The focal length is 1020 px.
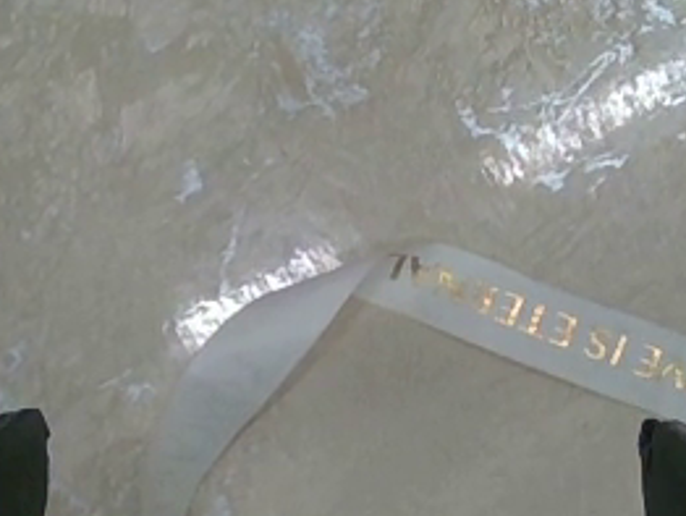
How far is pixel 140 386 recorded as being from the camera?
316 millimetres

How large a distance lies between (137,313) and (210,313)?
0.023 meters

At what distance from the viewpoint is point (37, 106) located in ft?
1.053

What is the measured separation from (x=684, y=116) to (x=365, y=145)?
0.314ft

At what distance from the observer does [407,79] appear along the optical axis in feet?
1.013

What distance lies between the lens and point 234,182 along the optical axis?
12.36 inches

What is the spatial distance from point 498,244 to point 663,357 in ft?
0.195

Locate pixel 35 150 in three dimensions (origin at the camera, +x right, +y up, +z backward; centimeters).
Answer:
(-9.5, 3.3, -32.1)

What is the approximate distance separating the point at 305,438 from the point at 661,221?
125mm

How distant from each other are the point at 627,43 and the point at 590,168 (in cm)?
3.9

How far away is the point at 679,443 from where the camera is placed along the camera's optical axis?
12.9cm

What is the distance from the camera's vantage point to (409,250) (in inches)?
12.09

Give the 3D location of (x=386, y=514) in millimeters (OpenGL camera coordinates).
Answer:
(13, -77, -307)

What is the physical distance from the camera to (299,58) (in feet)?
1.025

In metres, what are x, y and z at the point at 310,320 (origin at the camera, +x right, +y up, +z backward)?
(-0.009, -0.018, -0.288)

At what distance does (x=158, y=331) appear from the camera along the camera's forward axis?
0.316m

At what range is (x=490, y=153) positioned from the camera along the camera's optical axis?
12.03 inches

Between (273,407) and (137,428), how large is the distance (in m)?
0.043
